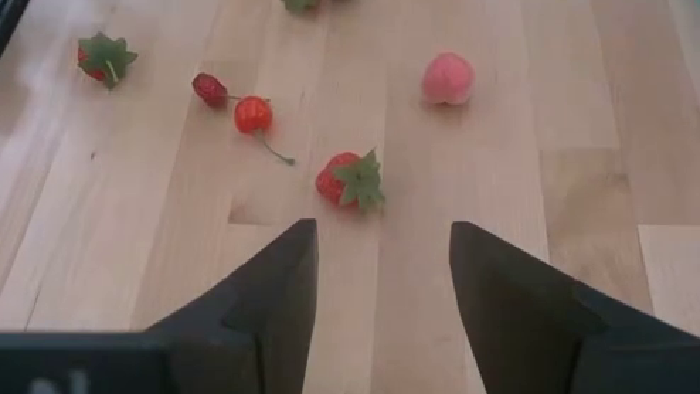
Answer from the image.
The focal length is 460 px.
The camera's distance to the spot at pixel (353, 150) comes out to twenty-nine centimetres.
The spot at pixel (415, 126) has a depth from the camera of thirty centimetres.
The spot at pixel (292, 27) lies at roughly thirty-four centimetres from the camera.
